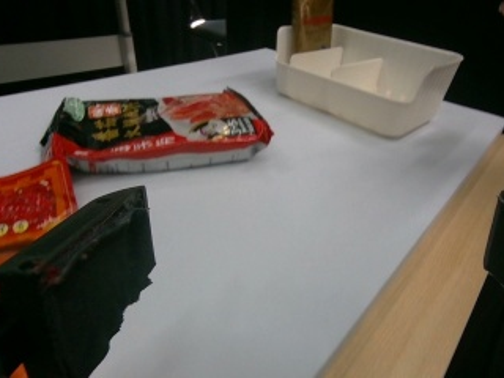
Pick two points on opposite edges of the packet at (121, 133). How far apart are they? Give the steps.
Real span: about 21.9 cm
Edge pixels: (41, 138), (267, 125)
Apparent span = sqrt((267 - 41)^2 + (138 - 125)^2) = 226 px
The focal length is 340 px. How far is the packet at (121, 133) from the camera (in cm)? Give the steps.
Depth = focal length * real span / apparent span = 340 * 21.9 / 226 = 32.9 cm
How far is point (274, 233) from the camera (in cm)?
26.5
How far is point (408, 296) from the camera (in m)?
0.252
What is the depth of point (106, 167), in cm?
30.0
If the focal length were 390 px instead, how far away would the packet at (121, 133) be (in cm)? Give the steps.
Depth = focal length * real span / apparent span = 390 * 21.9 / 226 = 37.8 cm
